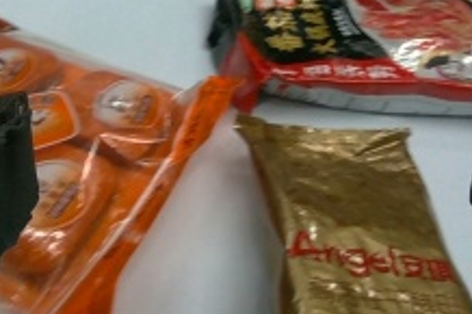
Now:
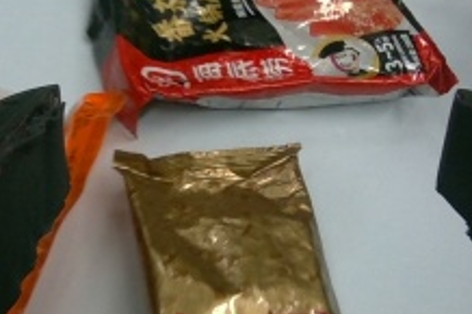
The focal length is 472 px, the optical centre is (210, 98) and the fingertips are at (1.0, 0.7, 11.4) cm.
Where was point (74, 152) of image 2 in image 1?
[200, 113]
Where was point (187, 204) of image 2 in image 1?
[303, 163]
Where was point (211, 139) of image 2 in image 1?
[322, 123]
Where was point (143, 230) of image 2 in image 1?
[265, 168]
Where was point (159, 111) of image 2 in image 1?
[270, 104]
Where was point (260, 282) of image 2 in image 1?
[379, 223]
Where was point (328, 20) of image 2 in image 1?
[431, 39]
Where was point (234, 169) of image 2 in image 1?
[346, 148]
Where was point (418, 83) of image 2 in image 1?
out of view
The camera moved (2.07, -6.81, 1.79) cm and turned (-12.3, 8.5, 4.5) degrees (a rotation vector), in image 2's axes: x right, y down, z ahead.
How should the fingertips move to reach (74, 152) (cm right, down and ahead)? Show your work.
Match in image 1: (200, 113)
Lens distortion: small
With the camera's turn undone = (200, 113) rotated by (12.3, -8.5, -4.5) degrees = (125, 14)
Shift in y = 14 - 152 = -138 px
Pixels from centre = 14 - 98 = -84 px
Depth = (focal length * move down - pixels from centre * move ahead) / shift = (472 * (-6.81) - (-84) * 1.79) / (-138) = (-3214.32 - (-150.36)) / (-138) = -3063.96 / (-138) = 22.2 cm
Right of the camera = (x - centre x) * depth / focal length = (74 - 210) * 22.2 / 472 = -6.4 cm
Down from the camera = (y - centre y) * depth / focal length = (152 - 98) * 22.2 / 472 = 2.5 cm
Offset = (right, down, depth) - fingertips = (-6.4, 2.5, 22.2) - (1.0, 0.7, 11.4) = (-7.4, 1.8, 10.8) cm
Between the fingers? no
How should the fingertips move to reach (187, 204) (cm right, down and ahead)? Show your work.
Match in image 1: (303, 163)
Lens distortion: small
With the camera's turn undone = (303, 163) rotated by (12.3, -8.5, -4.5) degrees = (232, 56)
Shift in y = 56 - 204 = -148 px
Pixels from centre = 56 - 98 = -42 px
Depth = (focal length * move down - pixels from centre * move ahead) / shift = (472 * (-6.81) - (-42) * 1.79) / (-148) = (-3214.32 - (-75.18)) / (-148) = -3139.14 / (-148) = 21.2 cm
Right of the camera = (x - centre x) * depth / focal length = (187 - 210) * 21.2 / 472 = -1.0 cm
Down from the camera = (y - centre y) * depth / focal length = (204 - 98) * 21.2 / 472 = 4.8 cm
Offset = (right, down, depth) - fingertips = (-1.0, 4.8, 21.2) - (1.0, 0.7, 11.4) = (-2.0, 4.1, 9.8) cm
Between the fingers? no
